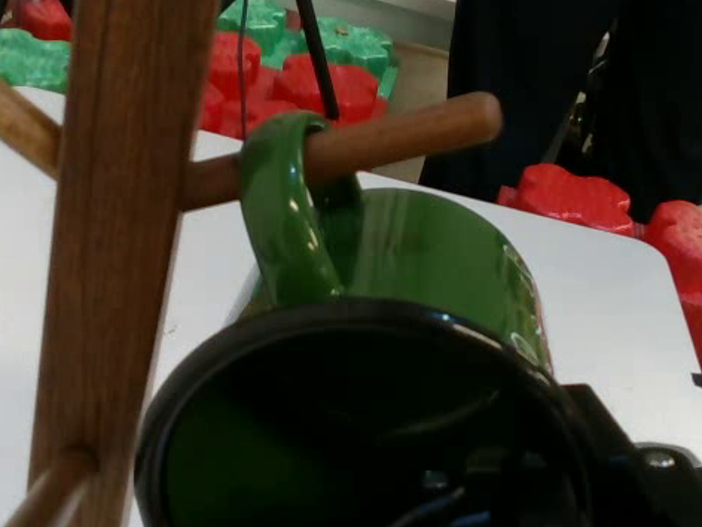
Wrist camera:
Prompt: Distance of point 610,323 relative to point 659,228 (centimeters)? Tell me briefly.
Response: That's roughly 30 cm.

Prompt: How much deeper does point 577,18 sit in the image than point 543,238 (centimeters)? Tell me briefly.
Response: That's about 17 cm.

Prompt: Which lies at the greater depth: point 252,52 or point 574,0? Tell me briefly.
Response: Point 252,52 is deeper.

